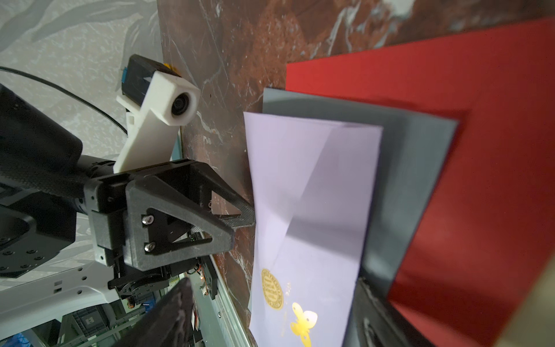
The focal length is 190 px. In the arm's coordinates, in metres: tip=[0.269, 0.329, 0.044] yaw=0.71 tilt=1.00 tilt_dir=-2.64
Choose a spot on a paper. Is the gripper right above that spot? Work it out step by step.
Paper: pixel (313, 160)
Spot straight below the gripper: (320, 259)
Error right in the image ≈ -0.009 m
Error up in the image ≈ 0.053 m
Image right, in the arm's axes = (cos(yaw), sin(yaw)) = (cos(0.71), sin(0.71)) = (0.758, 0.652)
Image up, in the arm's axes = (-sin(yaw), cos(yaw)) = (-0.652, 0.758)
Move = error right × image right + error up × image up = -0.009 × (0.758, 0.652) + 0.053 × (-0.652, 0.758) = (-0.041, 0.034) m
Target = tip + move = (0.269, 0.329) + (-0.041, 0.034) = (0.228, 0.363) m
Length of the move = √((-0.041)² + 0.034²) = 0.053 m
Lined up (within 0.02 m)? 0.053 ≥ 0.02, so no
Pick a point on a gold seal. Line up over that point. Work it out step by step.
Gold seal: pixel (270, 284)
Spot straight below the gripper: (320, 259)
Error right in the image ≈ -0.048 m
Error up in the image ≈ -0.055 m
Image right, in the arm's axes = (cos(yaw), sin(yaw)) = (cos(0.71), sin(0.71)) = (0.758, 0.652)
Image up, in the arm's axes = (-sin(yaw), cos(yaw)) = (-0.652, 0.758)
Move = error right × image right + error up × image up = -0.048 × (0.758, 0.652) + (-0.055) × (-0.652, 0.758) = (-0.001, -0.073) m
Target = tip + move = (0.269, 0.329) + (-0.001, -0.073) = (0.268, 0.256) m
Length of the move = √((-0.001)² + (-0.073)²) = 0.073 m
Lined up already (within 0.02 m)? 0.073 ≥ 0.02, so no
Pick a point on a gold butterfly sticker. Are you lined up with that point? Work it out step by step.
Gold butterfly sticker: pixel (307, 317)
Spot straight below the gripper: (320, 259)
Error right in the image ≈ -0.007 m
Error up in the image ≈ -0.048 m
Image right, in the arm's axes = (cos(yaw), sin(yaw)) = (cos(0.71), sin(0.71)) = (0.758, 0.652)
Image up, in the arm's axes = (-sin(yaw), cos(yaw)) = (-0.652, 0.758)
Move = error right × image right + error up × image up = -0.007 × (0.758, 0.652) + (-0.048) × (-0.652, 0.758) = (0.026, -0.041) m
Target = tip + move = (0.269, 0.329) + (0.026, -0.041) = (0.295, 0.288) m
Length of the move = √(0.026² + (-0.041)²) = 0.049 m
Lined up (within 0.02 m)? 0.049 ≥ 0.02, so no
